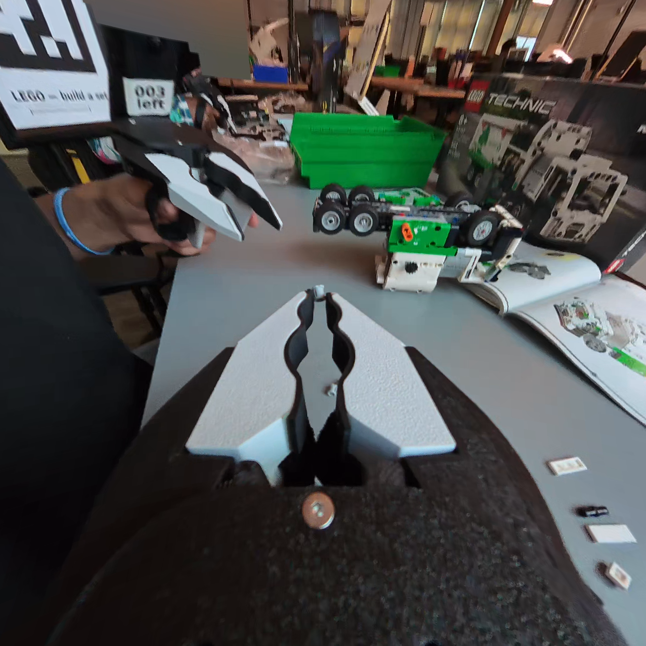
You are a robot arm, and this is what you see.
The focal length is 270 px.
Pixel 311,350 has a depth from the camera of 0.255 m.
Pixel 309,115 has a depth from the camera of 0.636 m.
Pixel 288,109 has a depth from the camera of 1.358 m.
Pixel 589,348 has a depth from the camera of 0.261 m.
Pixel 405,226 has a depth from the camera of 0.258 m.
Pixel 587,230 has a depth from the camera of 0.364 m.
